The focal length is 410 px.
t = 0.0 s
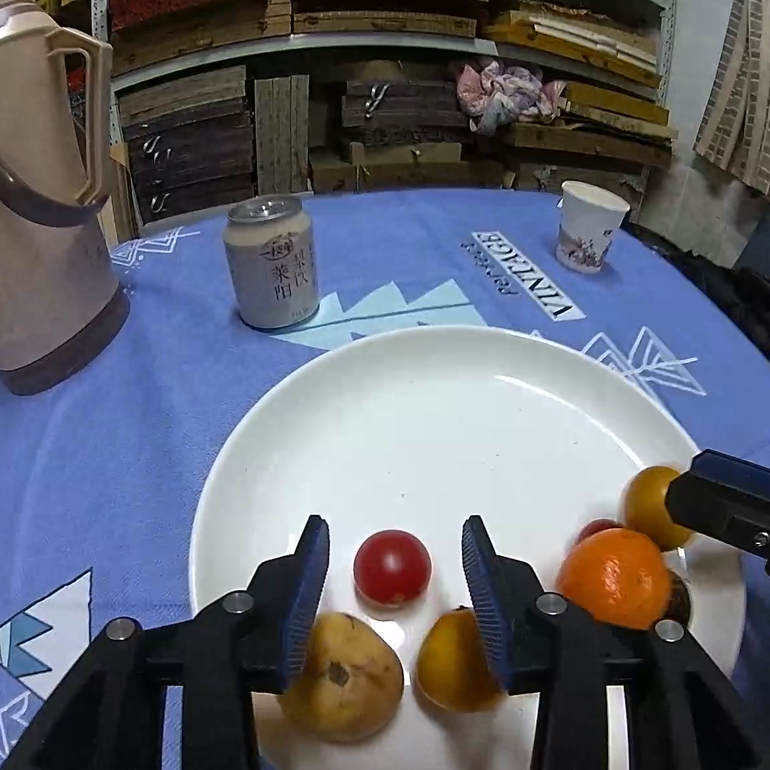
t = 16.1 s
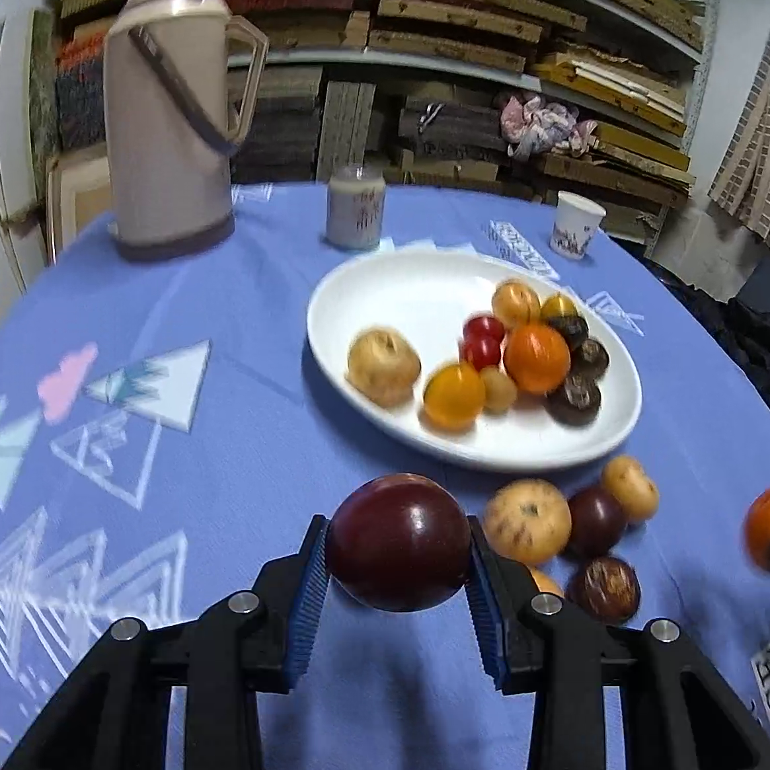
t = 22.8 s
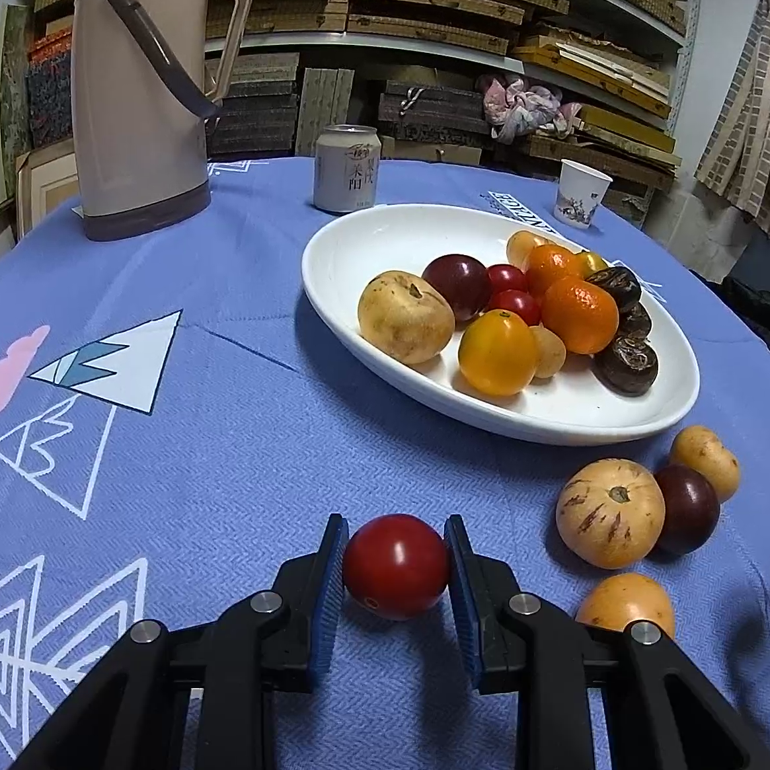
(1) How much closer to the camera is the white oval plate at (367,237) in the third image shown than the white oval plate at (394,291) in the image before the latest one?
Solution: 7.7 centimeters
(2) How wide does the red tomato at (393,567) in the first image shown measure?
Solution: 3.0 centimeters
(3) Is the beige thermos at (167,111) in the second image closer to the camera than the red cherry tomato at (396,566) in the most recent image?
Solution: No
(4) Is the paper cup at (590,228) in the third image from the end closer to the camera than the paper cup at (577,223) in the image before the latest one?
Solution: Yes
